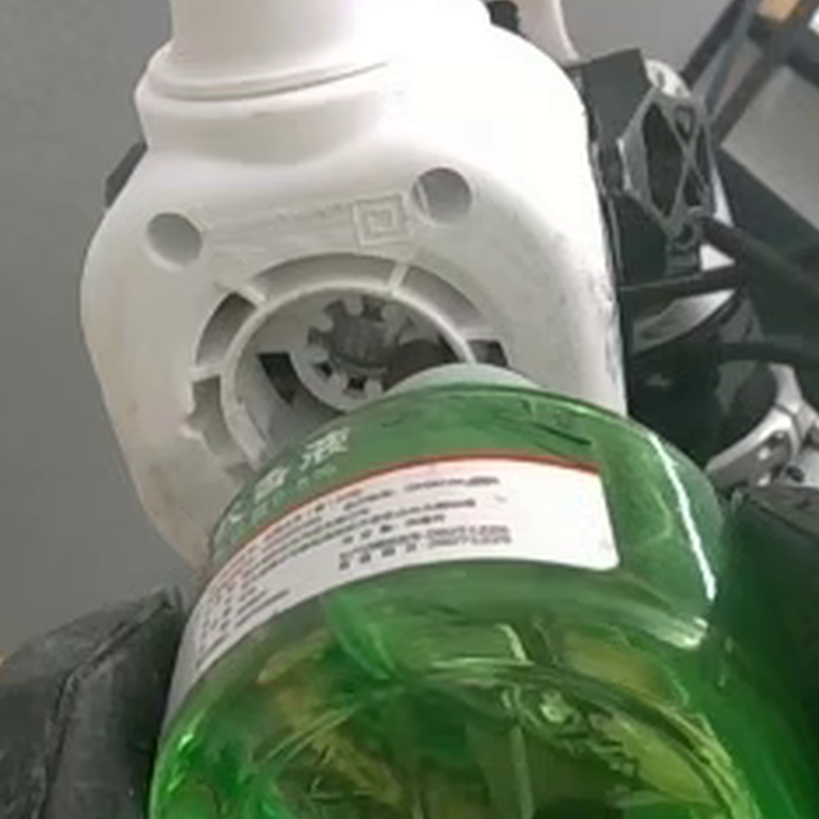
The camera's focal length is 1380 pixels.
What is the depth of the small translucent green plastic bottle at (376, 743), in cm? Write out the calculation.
Actual size ~ 4.0 cm
Edges: (150, 790), (768, 664)
Apparent size = sqrt((768 - 150)**2 + (790 - 664)**2) = 631 px
Distance from the camera = focal length * actual size / apparent size = 1380 * 4.0 / 631 = 8.7 cm
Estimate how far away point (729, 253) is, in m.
0.252
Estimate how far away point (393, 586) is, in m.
0.084
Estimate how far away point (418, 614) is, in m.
0.084
